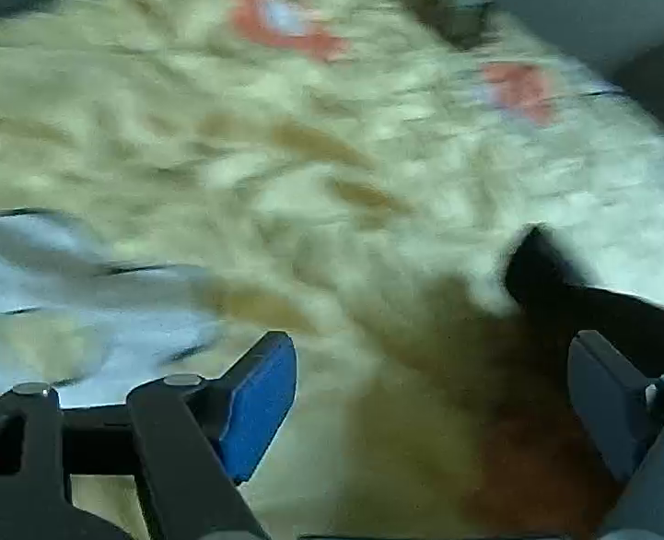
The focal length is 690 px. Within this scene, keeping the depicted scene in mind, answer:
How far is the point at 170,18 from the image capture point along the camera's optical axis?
1.121 feet

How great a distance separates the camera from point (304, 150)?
0.32 metres

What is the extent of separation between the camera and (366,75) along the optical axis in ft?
1.43

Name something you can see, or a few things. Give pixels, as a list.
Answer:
- pants (588,305)

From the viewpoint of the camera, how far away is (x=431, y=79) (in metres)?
0.51

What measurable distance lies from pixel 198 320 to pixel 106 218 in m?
0.05

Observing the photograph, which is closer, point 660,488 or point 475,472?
point 660,488

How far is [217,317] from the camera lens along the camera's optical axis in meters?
0.21

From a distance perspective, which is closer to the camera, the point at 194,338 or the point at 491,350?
the point at 194,338

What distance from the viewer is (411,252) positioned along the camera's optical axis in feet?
1.00

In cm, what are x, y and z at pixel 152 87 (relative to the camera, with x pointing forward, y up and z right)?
(28.3, 7.6, -7.8)

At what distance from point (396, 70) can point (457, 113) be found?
0.05 metres

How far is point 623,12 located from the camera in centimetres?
115.2

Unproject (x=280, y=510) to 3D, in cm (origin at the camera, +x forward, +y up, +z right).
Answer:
(18.0, -6.5, -1.5)

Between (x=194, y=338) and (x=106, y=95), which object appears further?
(x=106, y=95)

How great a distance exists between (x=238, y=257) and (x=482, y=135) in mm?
287

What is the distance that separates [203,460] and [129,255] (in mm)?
139

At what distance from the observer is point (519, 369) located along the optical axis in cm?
28.3
